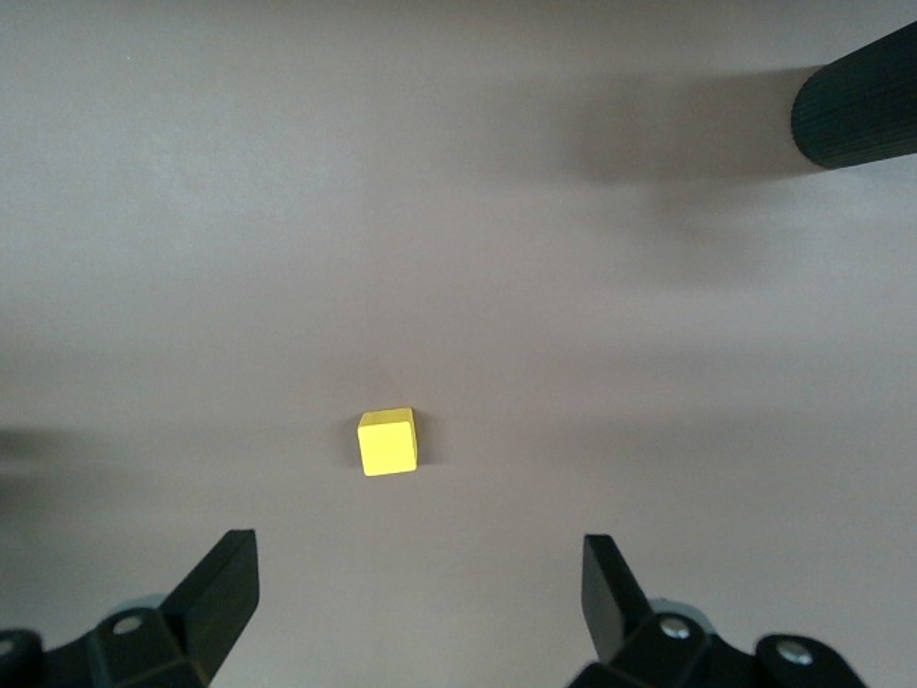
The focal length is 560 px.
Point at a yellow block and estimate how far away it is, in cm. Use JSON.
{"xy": [387, 442], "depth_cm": 51.8}
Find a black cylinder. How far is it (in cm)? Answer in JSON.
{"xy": [861, 101], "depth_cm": 41.9}
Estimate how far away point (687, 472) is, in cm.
58.4
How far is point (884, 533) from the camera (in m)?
0.602
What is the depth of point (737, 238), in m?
0.538
